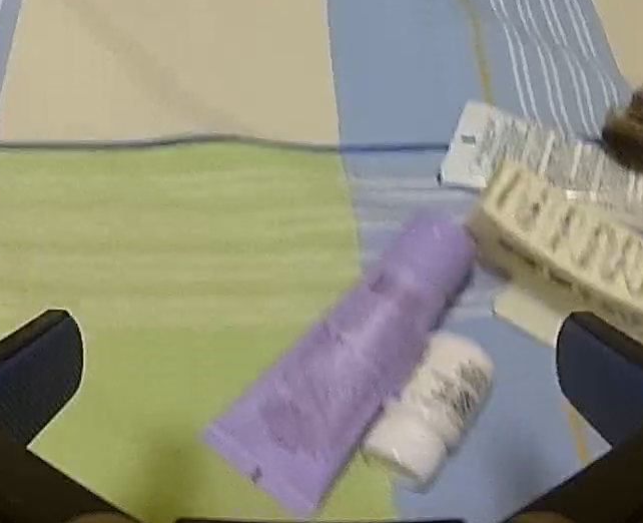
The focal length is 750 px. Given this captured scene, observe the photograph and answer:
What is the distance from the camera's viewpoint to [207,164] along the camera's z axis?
290mm

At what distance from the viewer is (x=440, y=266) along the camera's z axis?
253 millimetres

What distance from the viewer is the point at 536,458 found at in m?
0.25

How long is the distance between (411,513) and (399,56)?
196 mm

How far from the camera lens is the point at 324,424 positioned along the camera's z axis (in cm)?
23.9

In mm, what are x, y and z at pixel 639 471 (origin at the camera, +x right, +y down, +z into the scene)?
(33, 23, 72)

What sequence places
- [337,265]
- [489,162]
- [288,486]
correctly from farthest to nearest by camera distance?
[489,162]
[337,265]
[288,486]

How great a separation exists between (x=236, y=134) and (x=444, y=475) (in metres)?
0.15

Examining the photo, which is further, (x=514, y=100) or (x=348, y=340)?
(x=514, y=100)

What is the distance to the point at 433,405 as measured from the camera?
232 mm

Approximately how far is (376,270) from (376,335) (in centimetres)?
2.4

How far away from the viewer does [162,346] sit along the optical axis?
0.26 metres

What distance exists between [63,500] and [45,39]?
0.28 m

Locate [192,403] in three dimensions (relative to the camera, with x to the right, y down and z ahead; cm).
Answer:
(-4.3, 4.9, 24.9)

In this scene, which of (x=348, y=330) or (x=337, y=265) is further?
(x=337, y=265)

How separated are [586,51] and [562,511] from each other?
321 mm

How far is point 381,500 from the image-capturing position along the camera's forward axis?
240 mm

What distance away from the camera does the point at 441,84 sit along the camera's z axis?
1.054 ft

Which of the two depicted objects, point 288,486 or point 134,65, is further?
point 134,65

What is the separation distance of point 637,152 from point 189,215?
178 millimetres

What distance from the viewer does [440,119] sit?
313 mm

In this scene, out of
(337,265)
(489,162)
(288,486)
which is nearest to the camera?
(288,486)

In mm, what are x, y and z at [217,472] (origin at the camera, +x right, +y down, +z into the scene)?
(-34, 70, 239)
